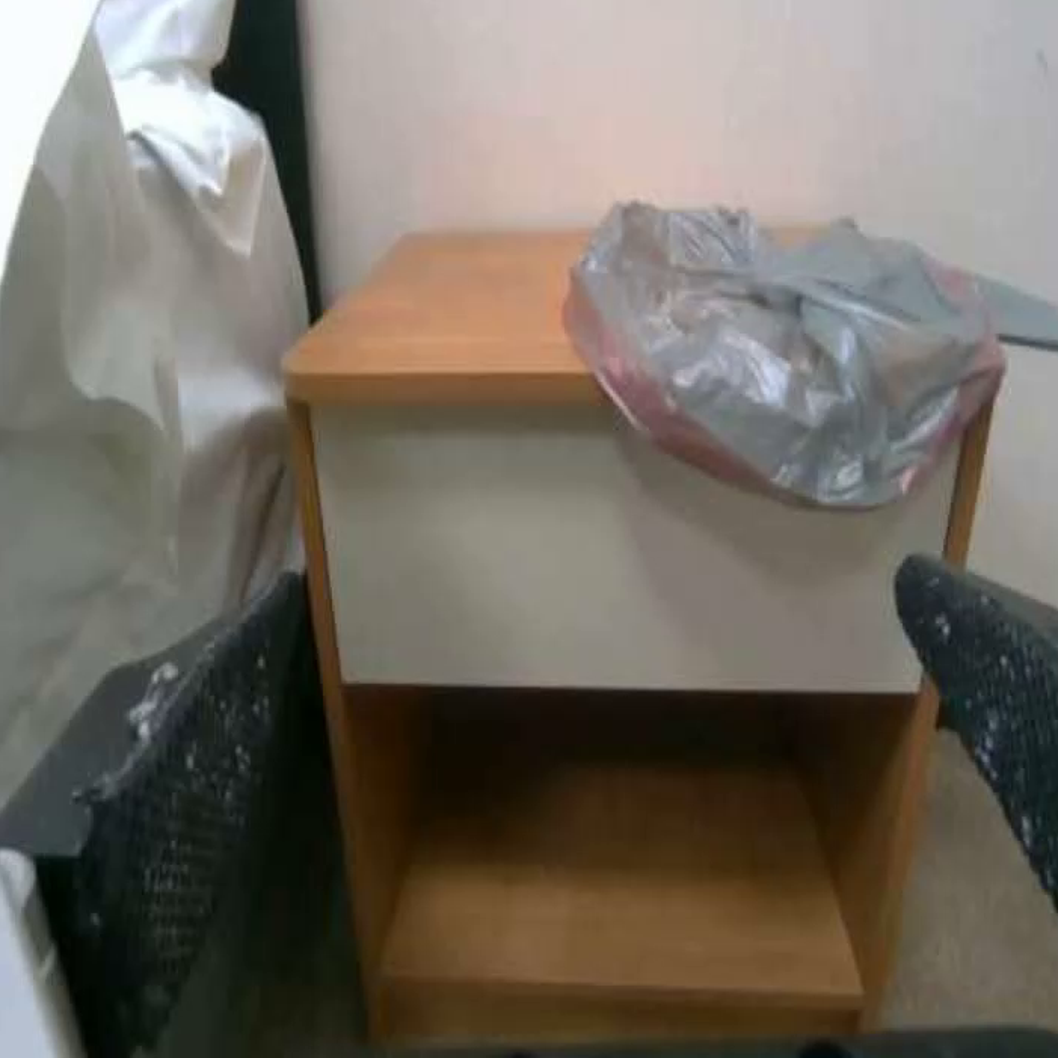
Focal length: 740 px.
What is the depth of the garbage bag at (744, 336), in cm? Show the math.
Physical size ≈ 22.6 cm
Opposite edges: (572, 279), (975, 413)
Apparent size = √((975 − 572)² + (413 − 279)²) = 425 px
Distance from the camera = focal length × physical size ÷ apparent size = 740 × 22.6 ÷ 425 = 39.4 cm
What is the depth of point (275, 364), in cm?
55.7
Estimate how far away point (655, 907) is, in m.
0.625
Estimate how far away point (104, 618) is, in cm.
28.6
